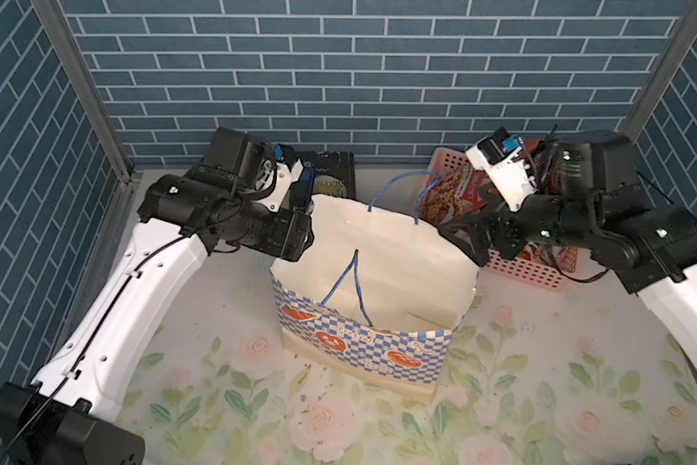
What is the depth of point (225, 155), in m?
0.577
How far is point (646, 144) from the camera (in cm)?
114.4
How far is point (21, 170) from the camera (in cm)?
88.3
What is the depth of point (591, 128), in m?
1.192
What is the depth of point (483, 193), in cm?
71.2
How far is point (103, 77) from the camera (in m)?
1.077
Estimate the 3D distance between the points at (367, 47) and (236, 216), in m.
0.600
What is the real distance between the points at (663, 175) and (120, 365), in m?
1.090
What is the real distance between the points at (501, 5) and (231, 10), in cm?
51.0
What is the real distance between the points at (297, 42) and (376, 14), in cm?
16.7
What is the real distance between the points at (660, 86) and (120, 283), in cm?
109.6
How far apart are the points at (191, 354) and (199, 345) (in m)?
0.024
